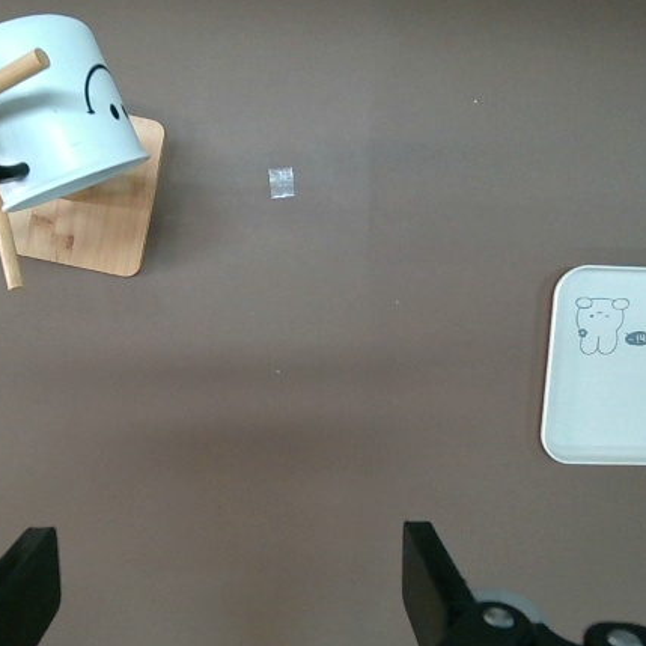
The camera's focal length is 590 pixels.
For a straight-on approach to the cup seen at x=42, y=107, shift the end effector 11.3 cm left and 16.1 cm up.
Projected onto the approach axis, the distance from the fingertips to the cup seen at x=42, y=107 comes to 16.3 cm.
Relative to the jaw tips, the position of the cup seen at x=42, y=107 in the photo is higher.
